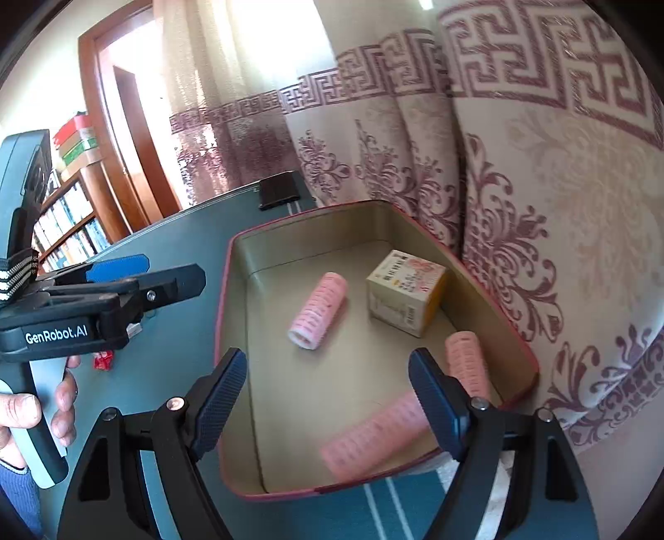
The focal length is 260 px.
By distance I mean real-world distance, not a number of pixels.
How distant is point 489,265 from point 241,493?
187mm

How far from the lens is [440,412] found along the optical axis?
72mm

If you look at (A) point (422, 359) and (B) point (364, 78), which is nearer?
(A) point (422, 359)

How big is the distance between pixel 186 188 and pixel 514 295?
70.7cm

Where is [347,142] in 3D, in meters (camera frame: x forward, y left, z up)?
(0.290, -0.025, 0.180)

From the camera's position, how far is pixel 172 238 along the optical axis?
454mm

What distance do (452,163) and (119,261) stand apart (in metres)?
0.27

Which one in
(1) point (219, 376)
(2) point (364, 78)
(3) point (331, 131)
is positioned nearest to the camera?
(1) point (219, 376)

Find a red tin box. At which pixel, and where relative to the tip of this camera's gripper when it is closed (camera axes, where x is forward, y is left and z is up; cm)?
[226, 316], offset (5.2, 7.7, 1.2)

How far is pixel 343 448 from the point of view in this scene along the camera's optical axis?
12.0cm

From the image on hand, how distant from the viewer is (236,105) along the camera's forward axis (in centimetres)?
46.1

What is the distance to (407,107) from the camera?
0.14 metres

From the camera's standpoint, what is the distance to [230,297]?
0.20 m

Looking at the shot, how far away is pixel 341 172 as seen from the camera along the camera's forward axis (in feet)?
1.07

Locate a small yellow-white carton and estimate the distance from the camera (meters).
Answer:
[405, 297], 0.177 meters

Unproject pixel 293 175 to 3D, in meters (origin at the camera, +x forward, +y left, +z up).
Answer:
(0.550, 0.079, 0.249)

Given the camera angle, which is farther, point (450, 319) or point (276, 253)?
point (276, 253)

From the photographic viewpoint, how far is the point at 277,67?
30.6 cm

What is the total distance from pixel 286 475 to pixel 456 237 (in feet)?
0.71
